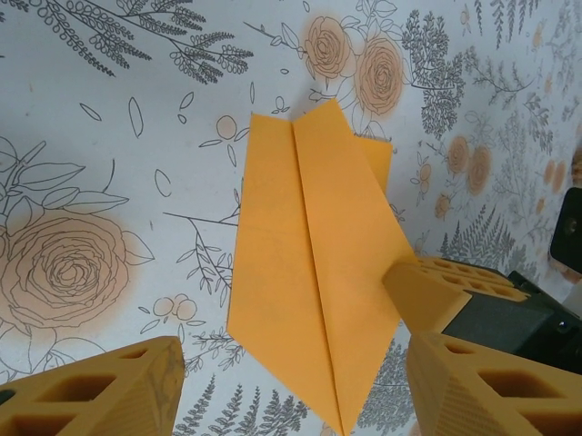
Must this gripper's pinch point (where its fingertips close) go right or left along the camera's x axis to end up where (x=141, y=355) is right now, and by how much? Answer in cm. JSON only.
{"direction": "left", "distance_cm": 3.4}

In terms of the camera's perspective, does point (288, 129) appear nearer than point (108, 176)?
No

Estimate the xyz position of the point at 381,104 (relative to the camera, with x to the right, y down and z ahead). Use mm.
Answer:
(52, -63, 198)

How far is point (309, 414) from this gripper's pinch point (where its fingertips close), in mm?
154

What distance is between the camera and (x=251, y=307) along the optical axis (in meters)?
0.172

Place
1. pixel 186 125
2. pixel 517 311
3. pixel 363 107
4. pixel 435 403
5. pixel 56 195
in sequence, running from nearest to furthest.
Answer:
1. pixel 435 403
2. pixel 56 195
3. pixel 186 125
4. pixel 517 311
5. pixel 363 107

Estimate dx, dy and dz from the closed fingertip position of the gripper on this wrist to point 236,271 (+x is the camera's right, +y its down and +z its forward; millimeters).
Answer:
(-25, -11, 68)

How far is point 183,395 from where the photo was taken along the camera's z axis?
15.9 cm

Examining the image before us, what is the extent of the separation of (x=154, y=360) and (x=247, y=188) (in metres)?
0.091

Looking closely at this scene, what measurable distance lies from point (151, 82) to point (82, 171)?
3.8 centimetres

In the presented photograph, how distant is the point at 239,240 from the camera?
0.159 m

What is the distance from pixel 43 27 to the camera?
0.102 metres

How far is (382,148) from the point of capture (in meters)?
0.206

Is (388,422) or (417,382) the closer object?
(417,382)

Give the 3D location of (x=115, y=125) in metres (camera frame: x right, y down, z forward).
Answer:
(-0.057, -0.031, 0.119)

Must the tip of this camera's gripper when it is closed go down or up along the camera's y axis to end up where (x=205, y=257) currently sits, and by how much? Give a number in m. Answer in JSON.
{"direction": "up", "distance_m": 0.018}

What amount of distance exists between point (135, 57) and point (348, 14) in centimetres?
10.5

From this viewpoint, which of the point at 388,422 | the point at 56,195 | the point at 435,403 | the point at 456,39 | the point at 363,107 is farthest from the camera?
the point at 388,422

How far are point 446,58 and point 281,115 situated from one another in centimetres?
13.9

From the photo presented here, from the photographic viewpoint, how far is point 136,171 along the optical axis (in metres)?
0.126

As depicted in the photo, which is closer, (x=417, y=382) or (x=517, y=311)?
(x=417, y=382)

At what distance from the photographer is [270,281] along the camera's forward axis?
175 mm

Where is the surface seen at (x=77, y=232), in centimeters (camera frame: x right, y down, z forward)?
(-7.0, 0.5, 11.9)

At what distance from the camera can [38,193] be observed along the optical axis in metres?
0.110

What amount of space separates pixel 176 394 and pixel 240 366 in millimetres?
90

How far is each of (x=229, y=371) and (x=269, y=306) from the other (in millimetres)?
36

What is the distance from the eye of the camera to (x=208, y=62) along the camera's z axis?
0.438ft
